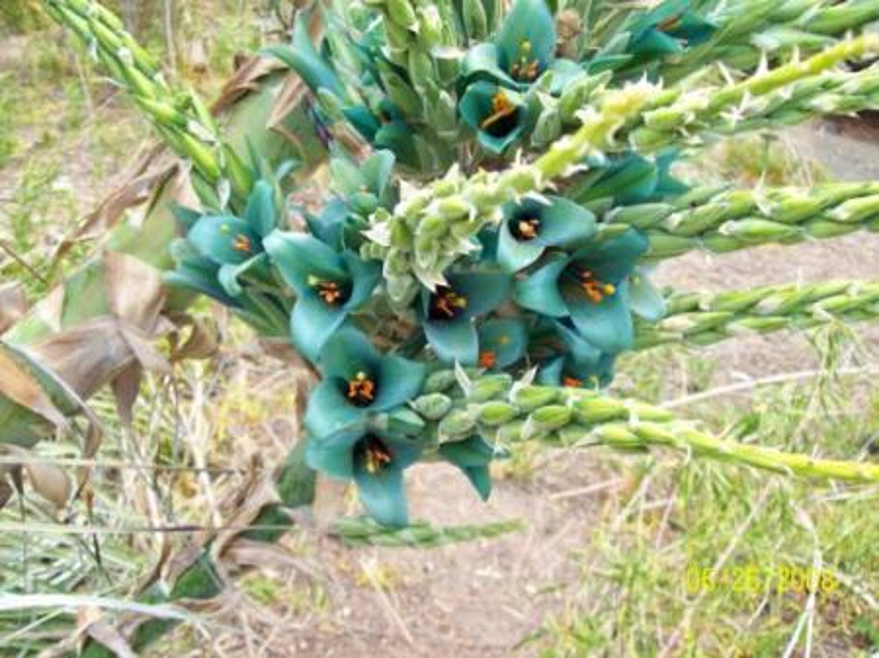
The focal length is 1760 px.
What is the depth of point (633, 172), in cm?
62.2
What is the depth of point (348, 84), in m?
0.671
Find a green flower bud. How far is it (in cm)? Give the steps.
Position in the image: (598, 411)
Opposite edges: (573, 409), (627, 411)
Size in the image = √((627 − 573)² + (411 − 409)²) = 54 px
Real size ≈ 1.8 cm
Distance from the camera = focal length × real size / size in the image = 1760 × 1.8 / 54 = 58.7 cm
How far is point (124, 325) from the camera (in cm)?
72.1
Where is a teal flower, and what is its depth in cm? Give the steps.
Position in the image: (588, 289)
Opposite edges: (520, 305), (645, 250)
Size in the image = √((645 − 520)² + (305 − 250)²) = 137 px
Real size ≈ 4.9 cm
Distance from the camera = focal length × real size / size in the image = 1760 × 4.9 / 137 = 62.9 cm
